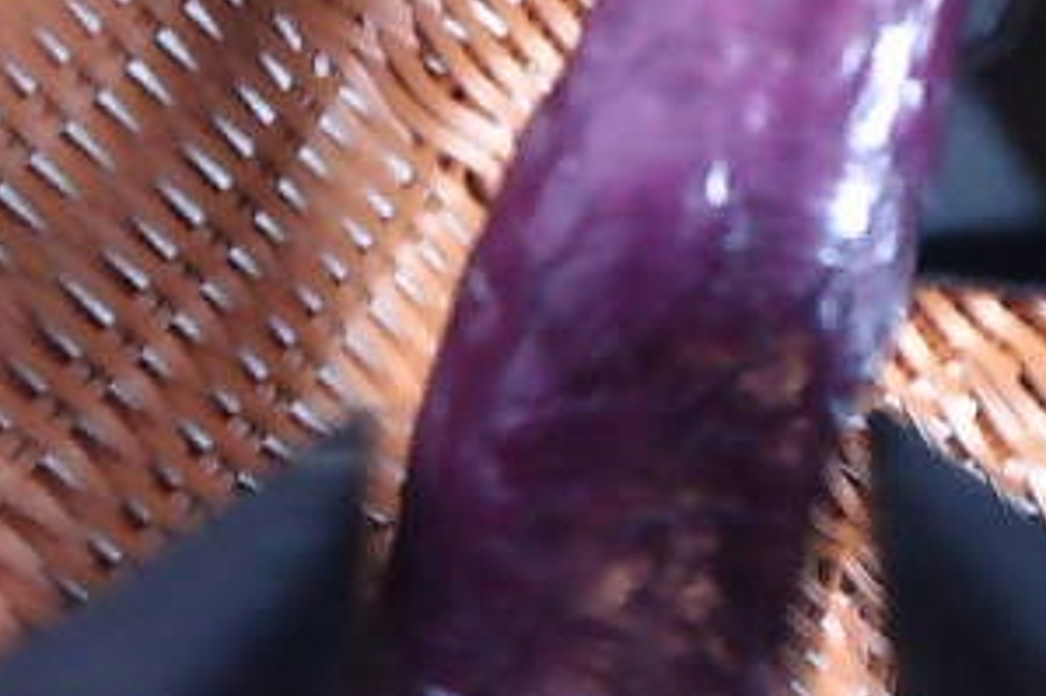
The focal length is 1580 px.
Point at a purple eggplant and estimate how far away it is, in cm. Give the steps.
Location: (687, 274)
Endpoints: (456, 311), (840, 419)
Span in the image = √((840 − 456)² + (419 − 311)²) = 399 px
Actual span ≈ 2.6 cm
Depth = focal length × actual span / span in the image = 1580 × 2.6 / 399 = 10.3 cm
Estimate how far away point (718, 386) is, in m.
0.103
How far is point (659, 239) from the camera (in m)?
0.103
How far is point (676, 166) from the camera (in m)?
0.103
